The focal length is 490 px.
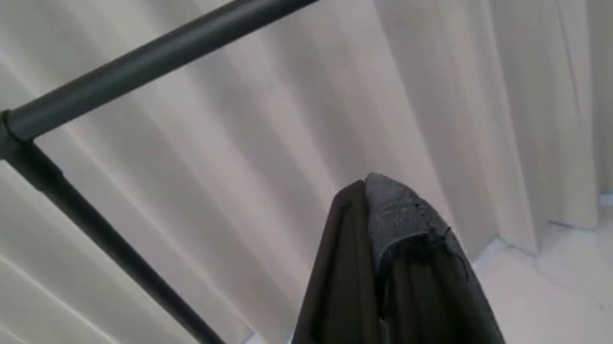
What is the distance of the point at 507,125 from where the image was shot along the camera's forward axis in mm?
1133

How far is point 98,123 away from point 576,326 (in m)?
1.222

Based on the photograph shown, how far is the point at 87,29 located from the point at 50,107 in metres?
0.693

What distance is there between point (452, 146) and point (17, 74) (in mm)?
946

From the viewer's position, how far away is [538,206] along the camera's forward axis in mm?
1308

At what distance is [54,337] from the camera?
1406 millimetres

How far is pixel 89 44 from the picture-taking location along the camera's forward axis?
3.191 ft

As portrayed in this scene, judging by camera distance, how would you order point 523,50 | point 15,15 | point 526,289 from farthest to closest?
point 526,289 → point 523,50 → point 15,15

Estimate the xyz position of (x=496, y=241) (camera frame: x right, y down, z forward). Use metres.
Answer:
(0.583, 0.212, 1.451)

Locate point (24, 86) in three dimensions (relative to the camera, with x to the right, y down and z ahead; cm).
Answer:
(-52.9, -16.0, 96.1)

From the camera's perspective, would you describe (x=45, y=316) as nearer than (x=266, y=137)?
No

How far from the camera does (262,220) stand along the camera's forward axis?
4.216ft

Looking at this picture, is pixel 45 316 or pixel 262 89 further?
pixel 45 316

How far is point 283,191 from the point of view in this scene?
4.034ft

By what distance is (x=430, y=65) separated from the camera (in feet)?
3.539

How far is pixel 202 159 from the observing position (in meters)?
1.153

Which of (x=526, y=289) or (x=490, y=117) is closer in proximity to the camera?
(x=490, y=117)

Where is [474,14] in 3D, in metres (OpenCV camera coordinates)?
(0.341, -0.317, 0.995)

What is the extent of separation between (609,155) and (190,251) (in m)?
1.152

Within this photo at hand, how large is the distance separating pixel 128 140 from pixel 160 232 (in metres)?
0.263

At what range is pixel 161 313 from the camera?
57.80 inches

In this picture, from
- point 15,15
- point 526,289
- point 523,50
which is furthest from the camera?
point 526,289

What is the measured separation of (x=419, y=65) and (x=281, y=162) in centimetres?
38.8
